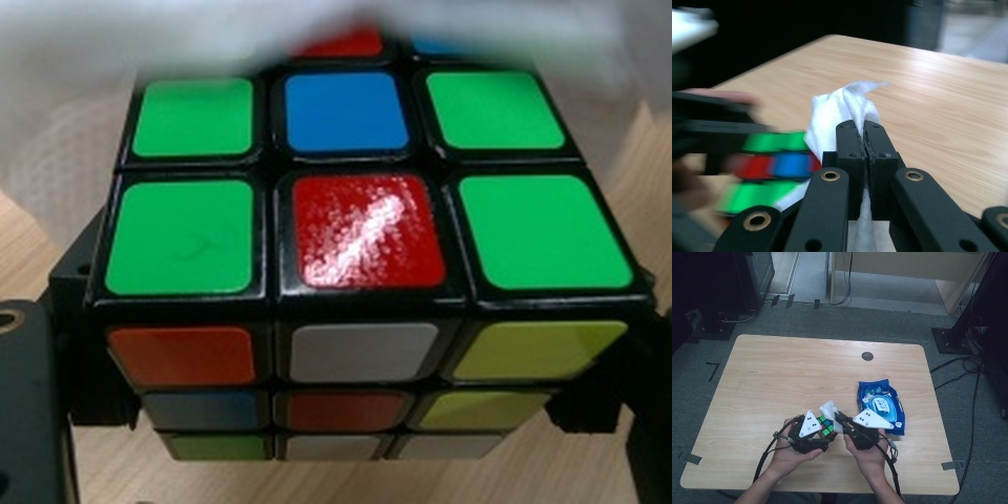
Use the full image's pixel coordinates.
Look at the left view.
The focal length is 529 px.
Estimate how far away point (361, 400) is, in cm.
7.7
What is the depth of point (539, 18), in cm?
9.0
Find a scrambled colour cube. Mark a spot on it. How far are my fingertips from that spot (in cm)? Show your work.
Where the fingertips would meet: pixel (315, 242), depth ≈ 11.2 cm
Scrambled colour cube: pixel (341, 249), depth ≈ 6.3 cm
Ahead = object depth - fingertip depth = 6.3 - 11.2 = -4.9 cm
Right of the fingertips ≈ -0.2 cm
Down from the fingertips ≈ -0.2 cm
Distance = √(ahead² + right² + down²) = √((-4.9)² + (-0.2)² + (-0.2)²) = 4.9 cm
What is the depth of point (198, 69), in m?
0.08
